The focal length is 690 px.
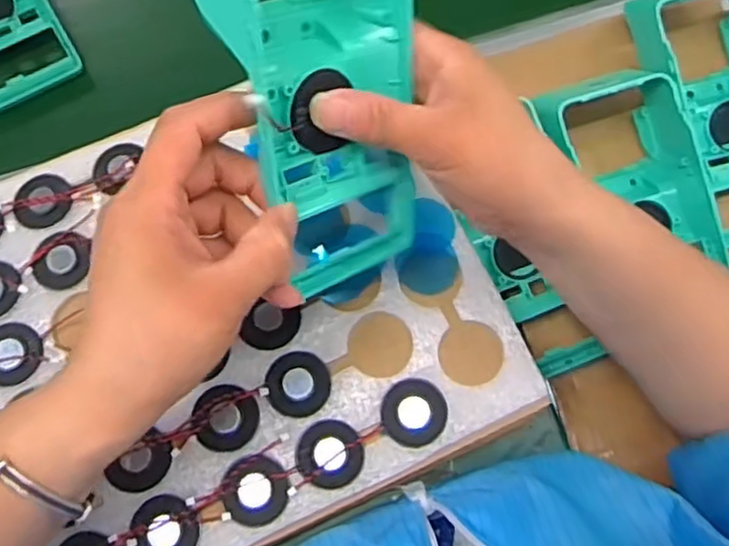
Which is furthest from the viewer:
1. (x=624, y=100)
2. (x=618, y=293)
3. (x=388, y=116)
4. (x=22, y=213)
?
(x=624, y=100)

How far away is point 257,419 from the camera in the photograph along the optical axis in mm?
361

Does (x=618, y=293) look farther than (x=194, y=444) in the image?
No

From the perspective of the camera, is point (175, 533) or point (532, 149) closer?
point (532, 149)

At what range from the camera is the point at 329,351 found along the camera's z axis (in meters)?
0.37

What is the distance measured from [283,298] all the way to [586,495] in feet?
0.60

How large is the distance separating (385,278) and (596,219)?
0.12 m

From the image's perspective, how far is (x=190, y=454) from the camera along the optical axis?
35.6cm

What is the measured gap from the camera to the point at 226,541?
0.34 meters

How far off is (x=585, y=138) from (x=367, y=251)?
0.798ft

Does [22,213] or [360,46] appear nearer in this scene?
[360,46]

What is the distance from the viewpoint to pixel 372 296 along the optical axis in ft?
1.25

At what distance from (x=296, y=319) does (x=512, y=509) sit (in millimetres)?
146

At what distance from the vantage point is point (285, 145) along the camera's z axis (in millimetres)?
299

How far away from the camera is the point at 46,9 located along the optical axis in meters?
0.53

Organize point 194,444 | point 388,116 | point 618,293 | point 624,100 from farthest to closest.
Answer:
point 624,100 > point 194,444 > point 618,293 > point 388,116

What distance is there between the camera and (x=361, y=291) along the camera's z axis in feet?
1.26

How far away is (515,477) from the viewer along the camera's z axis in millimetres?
346

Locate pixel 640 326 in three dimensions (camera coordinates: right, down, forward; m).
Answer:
(0.134, 0.026, 0.336)

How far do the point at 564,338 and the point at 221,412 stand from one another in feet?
0.72

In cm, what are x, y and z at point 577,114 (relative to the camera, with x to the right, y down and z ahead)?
(15.4, -11.5, 50.2)

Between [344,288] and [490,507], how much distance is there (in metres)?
0.14

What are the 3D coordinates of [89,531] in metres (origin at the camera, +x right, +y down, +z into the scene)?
(-0.136, 0.128, 0.344)
